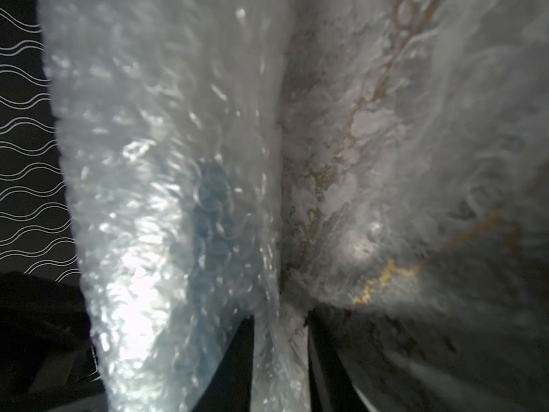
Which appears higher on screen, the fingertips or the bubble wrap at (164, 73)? the bubble wrap at (164, 73)
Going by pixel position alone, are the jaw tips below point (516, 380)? no
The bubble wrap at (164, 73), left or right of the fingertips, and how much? 0.032 m left
